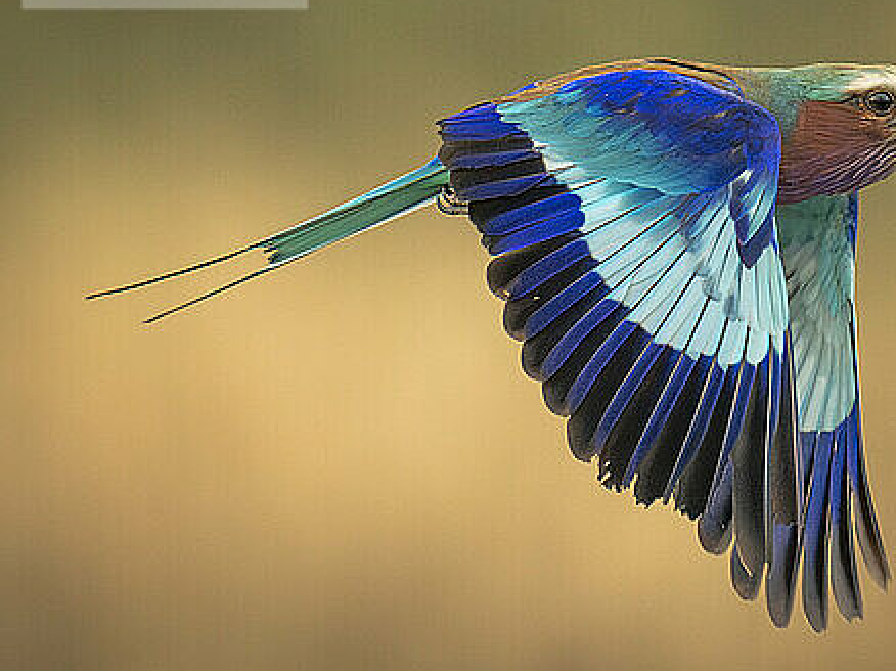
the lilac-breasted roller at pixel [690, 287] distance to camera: 946 millimetres
